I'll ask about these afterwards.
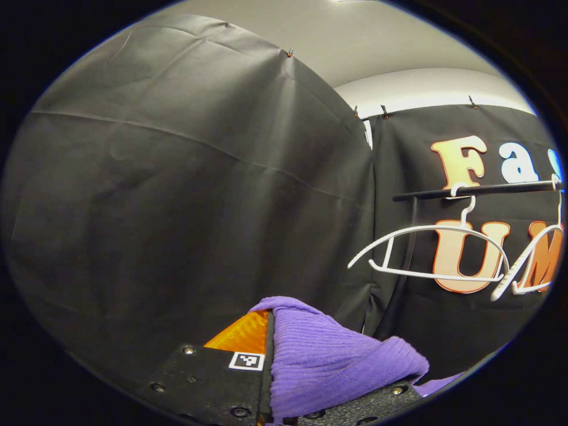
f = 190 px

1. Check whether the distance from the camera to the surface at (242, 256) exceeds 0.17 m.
Yes
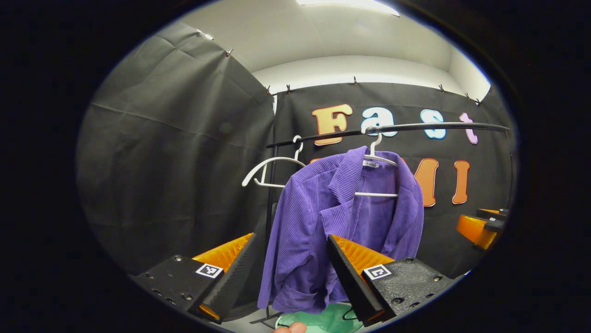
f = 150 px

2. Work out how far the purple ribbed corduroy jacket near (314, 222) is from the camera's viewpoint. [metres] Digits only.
0.249
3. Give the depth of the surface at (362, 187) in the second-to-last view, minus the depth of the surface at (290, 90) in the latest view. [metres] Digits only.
-0.229
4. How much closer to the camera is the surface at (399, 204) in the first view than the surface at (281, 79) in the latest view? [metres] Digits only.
0.618
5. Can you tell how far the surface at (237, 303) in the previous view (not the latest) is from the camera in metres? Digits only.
0.340
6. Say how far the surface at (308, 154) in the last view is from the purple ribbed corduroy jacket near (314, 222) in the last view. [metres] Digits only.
0.583
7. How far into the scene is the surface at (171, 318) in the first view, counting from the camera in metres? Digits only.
0.240
